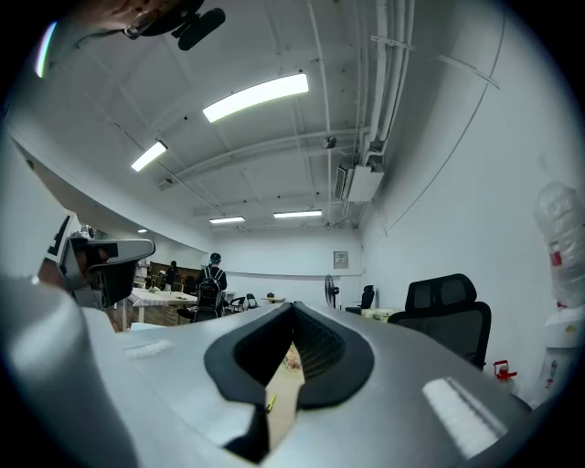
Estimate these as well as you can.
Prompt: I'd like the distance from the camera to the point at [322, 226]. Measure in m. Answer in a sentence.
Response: I'd estimate 4.84 m.

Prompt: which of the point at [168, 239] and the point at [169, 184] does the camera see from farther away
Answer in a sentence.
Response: I think the point at [168, 239].

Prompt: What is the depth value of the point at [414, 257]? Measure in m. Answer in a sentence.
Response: It's roughly 1.58 m from the lens.

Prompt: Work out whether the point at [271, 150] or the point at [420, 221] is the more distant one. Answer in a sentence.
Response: The more distant is the point at [271, 150].

